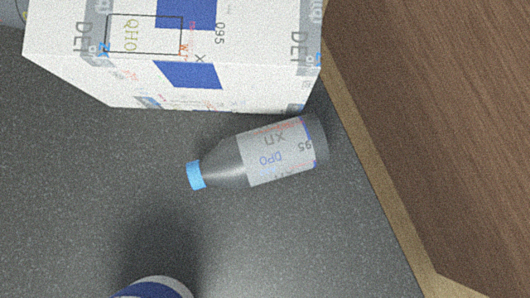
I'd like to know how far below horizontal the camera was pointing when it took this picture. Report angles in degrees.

83°

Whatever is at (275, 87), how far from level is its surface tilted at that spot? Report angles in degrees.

90°

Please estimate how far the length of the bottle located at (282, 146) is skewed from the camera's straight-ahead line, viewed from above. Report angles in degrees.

71°

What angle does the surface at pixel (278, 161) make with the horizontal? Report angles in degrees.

29°

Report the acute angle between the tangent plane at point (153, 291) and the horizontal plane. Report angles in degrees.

89°

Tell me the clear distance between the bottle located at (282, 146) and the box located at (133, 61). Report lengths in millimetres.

7 mm

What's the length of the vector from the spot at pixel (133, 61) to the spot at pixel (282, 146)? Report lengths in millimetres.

159 mm

